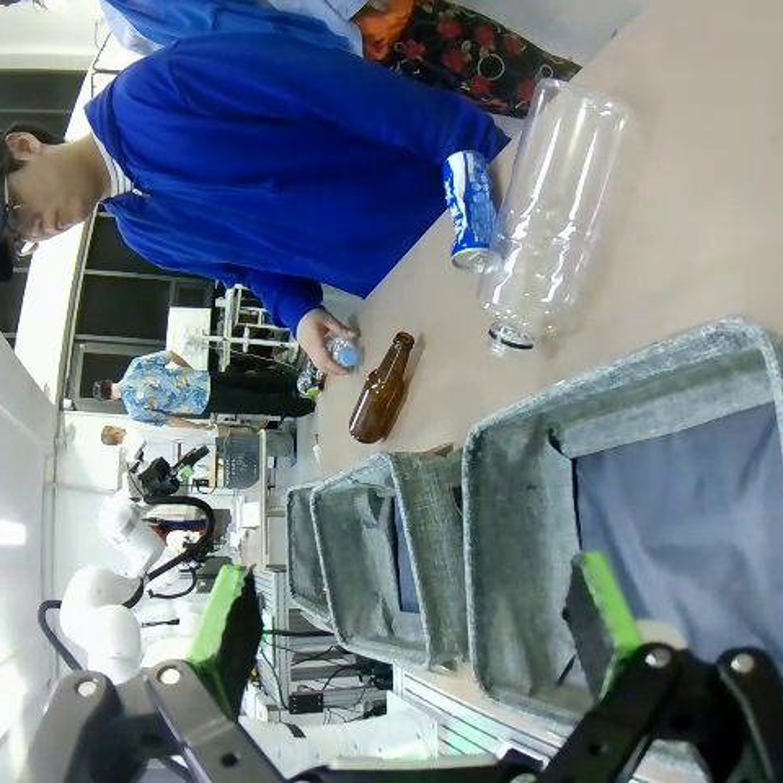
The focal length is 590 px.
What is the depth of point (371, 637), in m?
0.740
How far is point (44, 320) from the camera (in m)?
4.764
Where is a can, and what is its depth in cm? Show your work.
Location: (470, 207)
Endpoints: (448, 213), (497, 207)
Apparent size = sqrt((497 - 448)^2 + (213 - 207)^2) = 49 px
True size: about 5.2 cm
Distance from the camera = focal length * true size / apparent size = 590 * 5.2 / 49 = 62.6 cm
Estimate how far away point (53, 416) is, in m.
4.935
